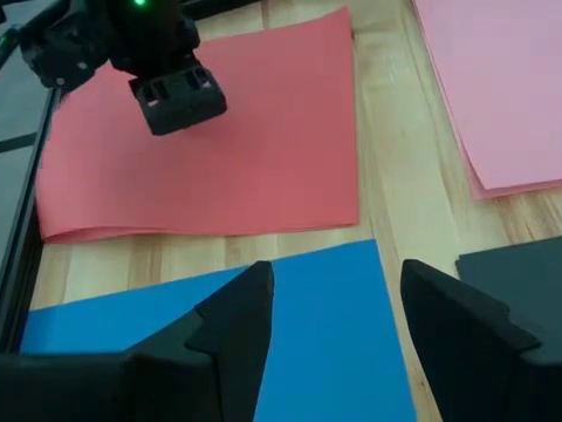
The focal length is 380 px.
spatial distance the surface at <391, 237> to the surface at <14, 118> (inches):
85.4
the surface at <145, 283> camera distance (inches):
12.6
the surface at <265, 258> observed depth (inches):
11.6
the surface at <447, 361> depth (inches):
3.1
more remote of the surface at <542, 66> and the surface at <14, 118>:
surface at <14, 118>
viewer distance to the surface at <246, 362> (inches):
3.0
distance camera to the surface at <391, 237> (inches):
10.7
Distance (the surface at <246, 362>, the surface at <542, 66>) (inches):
13.3
